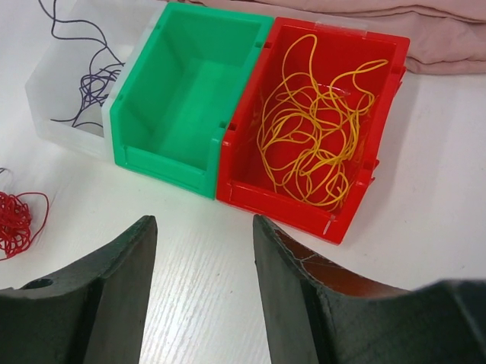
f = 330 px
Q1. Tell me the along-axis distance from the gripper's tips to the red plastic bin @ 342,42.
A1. around 8.0 inches

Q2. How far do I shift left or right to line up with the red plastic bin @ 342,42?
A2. 4.9 inches to the right

